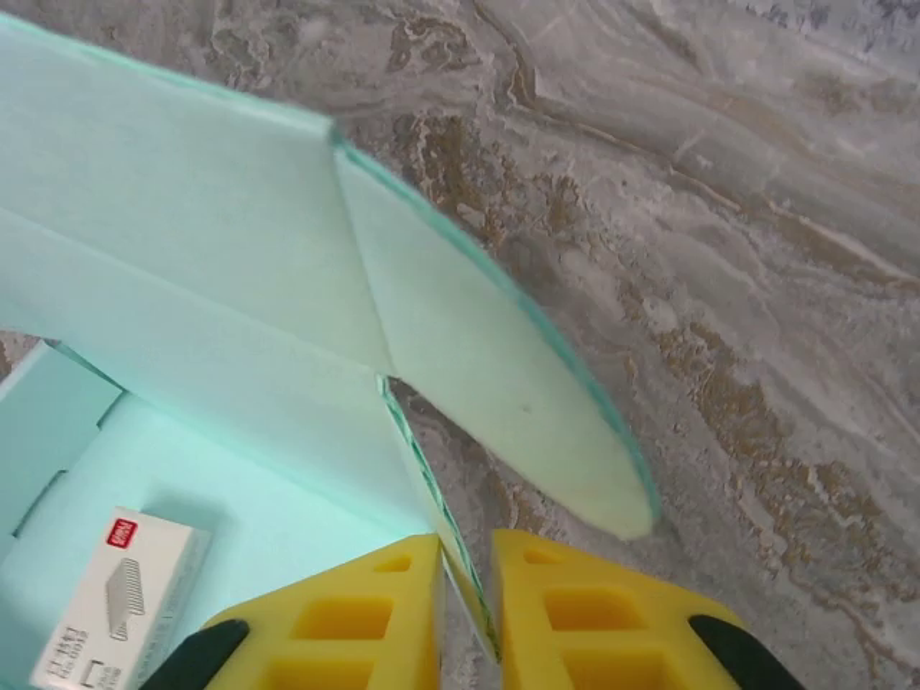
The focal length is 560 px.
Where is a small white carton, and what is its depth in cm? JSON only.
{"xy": [112, 633], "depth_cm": 17.2}
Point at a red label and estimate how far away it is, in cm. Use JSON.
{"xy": [122, 531], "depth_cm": 18.4}
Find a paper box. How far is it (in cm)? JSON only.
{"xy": [308, 269], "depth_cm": 6.4}
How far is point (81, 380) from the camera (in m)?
0.197
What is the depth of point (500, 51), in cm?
30.3
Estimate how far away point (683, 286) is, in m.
0.238
